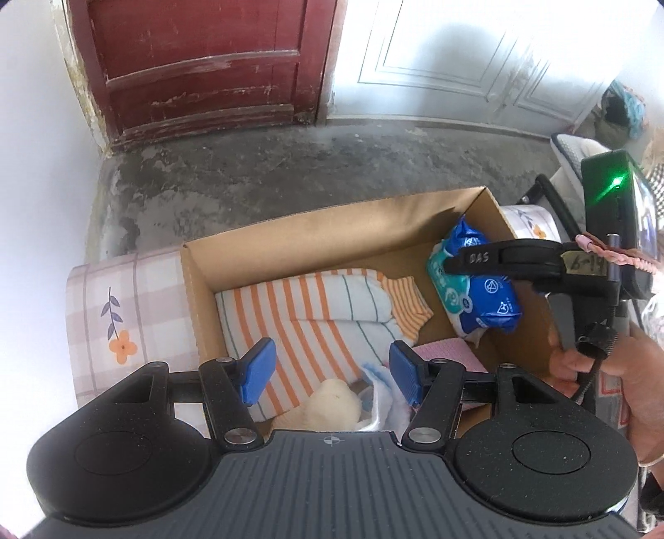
What's the depth to the dark red door seen at (199, 62), in millimeters? A rough figure will do.
Answer:
720 millimetres
Which one is less deep in the scene, pixel (547, 68) or pixel (321, 31)?
Answer:
pixel (321, 31)
